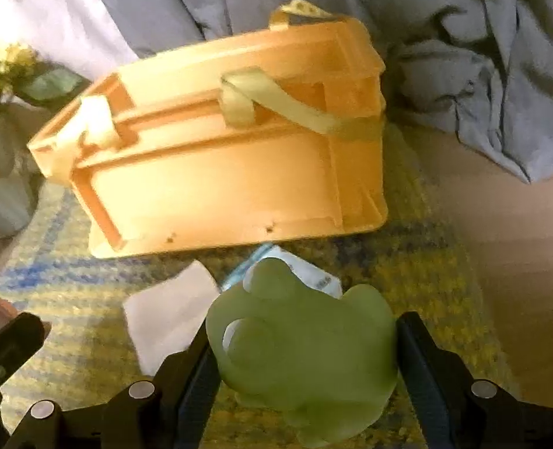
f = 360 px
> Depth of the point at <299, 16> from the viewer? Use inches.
Estimated at 13.4 in.
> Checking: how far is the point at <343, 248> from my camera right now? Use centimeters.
The camera is 28.8 cm from the point at <343, 248>.
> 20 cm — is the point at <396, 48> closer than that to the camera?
no
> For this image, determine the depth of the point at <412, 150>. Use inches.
Maybe 14.9 in.
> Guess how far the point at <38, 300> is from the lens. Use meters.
Close to 0.313 m.
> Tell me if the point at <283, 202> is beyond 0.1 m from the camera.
yes
